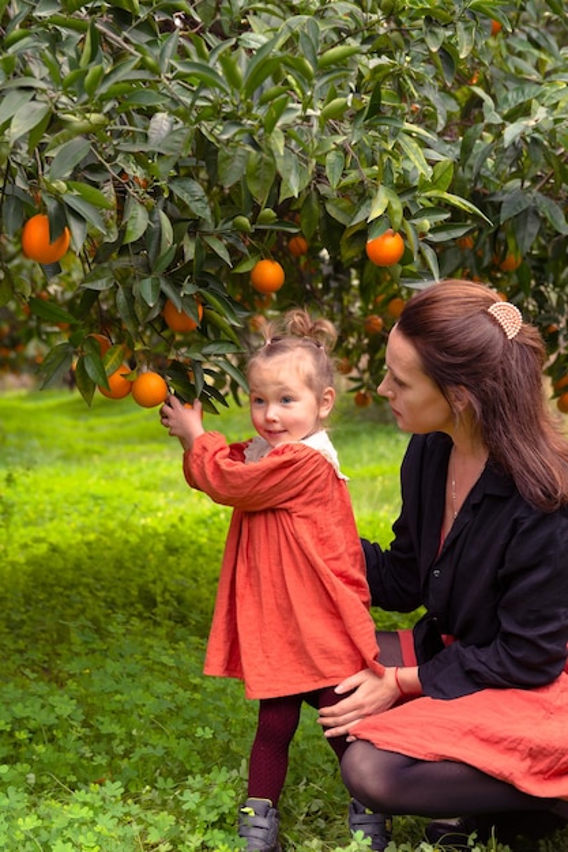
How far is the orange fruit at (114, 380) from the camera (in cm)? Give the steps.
Edge pixels: (102, 394), (131, 370)
Actual size ≈ 8.6 cm
Apparent size = sqrt((131 - 102)^2 + (394 - 370)^2) = 38 px
Focal length ≈ 1140 px
Depth = focal length * actual size / apparent size = 1140 * 8.6 / 38 = 258.0 cm
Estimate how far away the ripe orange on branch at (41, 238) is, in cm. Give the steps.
Edge pixels: (45, 214), (45, 265)
Actual size ≈ 9.9 cm
Apparent size = 265 - 214 = 51 px
Depth = focal length * actual size / apparent size = 1140 * 9.9 / 51 = 221.3 cm
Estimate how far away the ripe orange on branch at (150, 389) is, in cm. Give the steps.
Edge pixels: (149, 370), (149, 408)
Actual size ≈ 8.6 cm
Apparent size = 408 - 370 = 38 px
Depth = focal length * actual size / apparent size = 1140 * 8.6 / 38 = 258.0 cm
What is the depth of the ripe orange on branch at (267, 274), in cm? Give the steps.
Edge pixels: (267, 258), (267, 294)
Actual size ≈ 8.5 cm
Apparent size = 294 - 258 = 36 px
Depth = focal length * actual size / apparent size = 1140 * 8.5 / 36 = 269.2 cm
